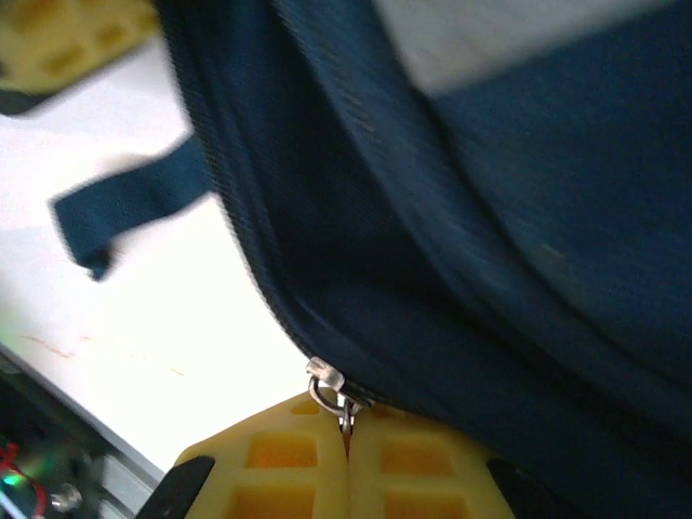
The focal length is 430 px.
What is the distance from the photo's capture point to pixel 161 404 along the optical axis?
18.8 centimetres

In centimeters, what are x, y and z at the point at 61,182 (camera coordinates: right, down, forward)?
(-13.2, -3.6, 19.7)

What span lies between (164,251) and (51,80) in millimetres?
86

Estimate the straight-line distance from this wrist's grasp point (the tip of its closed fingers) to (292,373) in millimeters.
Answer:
58

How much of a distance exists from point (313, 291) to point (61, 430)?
214 millimetres

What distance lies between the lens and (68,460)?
0.221m

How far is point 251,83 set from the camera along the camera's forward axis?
0.285ft

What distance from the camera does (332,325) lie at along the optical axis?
0.078 meters

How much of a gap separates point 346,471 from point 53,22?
0.094 meters

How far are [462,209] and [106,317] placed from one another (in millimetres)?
185

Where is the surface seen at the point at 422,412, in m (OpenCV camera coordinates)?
(0.013, 0.026, 0.073)

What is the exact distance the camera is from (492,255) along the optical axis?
0.231 ft

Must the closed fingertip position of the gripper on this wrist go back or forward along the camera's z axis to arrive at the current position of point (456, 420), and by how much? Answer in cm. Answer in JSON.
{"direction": "back", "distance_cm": 2.5}

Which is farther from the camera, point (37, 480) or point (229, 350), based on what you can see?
point (37, 480)

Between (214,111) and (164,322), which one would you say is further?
(164,322)

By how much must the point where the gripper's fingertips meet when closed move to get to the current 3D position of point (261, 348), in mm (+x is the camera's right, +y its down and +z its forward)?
(-31, -1, 60)

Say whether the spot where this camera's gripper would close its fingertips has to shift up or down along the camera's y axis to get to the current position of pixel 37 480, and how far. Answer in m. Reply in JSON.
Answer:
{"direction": "down", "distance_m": 0.094}

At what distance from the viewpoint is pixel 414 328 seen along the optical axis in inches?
3.03

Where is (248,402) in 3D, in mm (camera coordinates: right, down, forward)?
(-36, 55, 162)

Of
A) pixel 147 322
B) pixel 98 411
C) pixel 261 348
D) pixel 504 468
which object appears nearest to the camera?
pixel 504 468

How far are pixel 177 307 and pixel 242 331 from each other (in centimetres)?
3.4

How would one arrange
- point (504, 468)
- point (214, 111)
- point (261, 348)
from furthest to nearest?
1. point (261, 348)
2. point (214, 111)
3. point (504, 468)

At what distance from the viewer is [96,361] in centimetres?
20.7

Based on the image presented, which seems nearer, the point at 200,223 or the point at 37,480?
the point at 200,223

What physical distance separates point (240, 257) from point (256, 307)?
0.019 metres

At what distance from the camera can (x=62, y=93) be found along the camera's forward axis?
0.099 metres

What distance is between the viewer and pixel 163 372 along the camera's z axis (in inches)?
7.21
